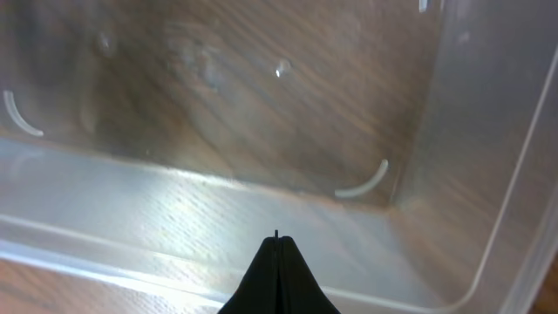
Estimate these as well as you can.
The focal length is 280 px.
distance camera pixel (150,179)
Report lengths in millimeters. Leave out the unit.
204
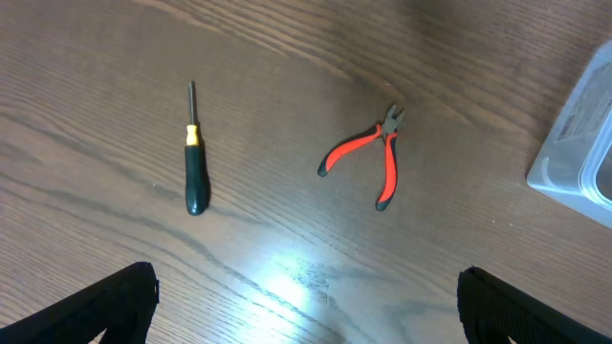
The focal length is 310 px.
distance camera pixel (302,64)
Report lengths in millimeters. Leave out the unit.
345
